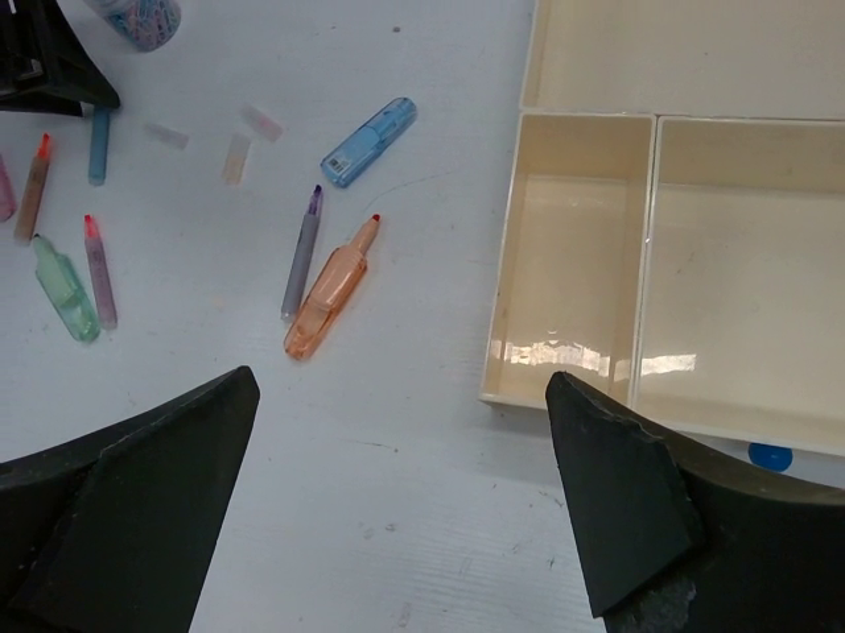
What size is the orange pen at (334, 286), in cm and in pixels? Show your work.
True size ≈ 11.7 cm
Endpoints: (293, 357), (376, 215)
Apparent size = √((376 − 293)² + (357 − 215)²) = 164 px
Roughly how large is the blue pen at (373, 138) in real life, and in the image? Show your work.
True size ≈ 8.4 cm
Endpoints: (329, 177), (414, 104)
Apparent size = √((414 − 329)² + (177 − 104)²) = 112 px
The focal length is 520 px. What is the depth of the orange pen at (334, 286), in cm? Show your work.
Distance from the camera = focal length × true size ÷ apparent size = 520 × 11.7 ÷ 164 = 37.1 cm
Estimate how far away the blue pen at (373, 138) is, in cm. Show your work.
Distance from the camera = focal length × true size ÷ apparent size = 520 × 8.4 ÷ 112 = 39.0 cm
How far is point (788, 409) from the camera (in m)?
0.294
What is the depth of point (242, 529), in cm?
34.9
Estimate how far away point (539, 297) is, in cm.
33.9
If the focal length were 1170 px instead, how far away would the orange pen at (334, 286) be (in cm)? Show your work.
Distance from the camera = focal length × true size ÷ apparent size = 1170 × 11.7 ÷ 164 = 83.5 cm
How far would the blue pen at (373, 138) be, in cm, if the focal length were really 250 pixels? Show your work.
Distance from the camera = focal length × true size ÷ apparent size = 250 × 8.4 ÷ 112 = 18.8 cm
